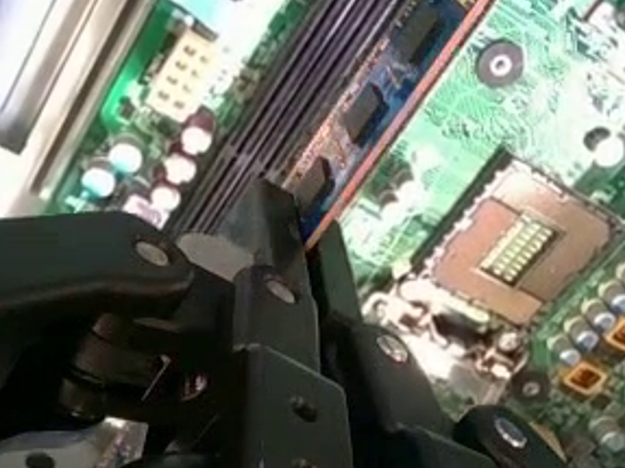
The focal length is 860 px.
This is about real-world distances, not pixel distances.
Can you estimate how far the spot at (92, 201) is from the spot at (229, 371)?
139mm

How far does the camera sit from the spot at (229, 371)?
98mm

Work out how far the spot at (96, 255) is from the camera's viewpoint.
102mm

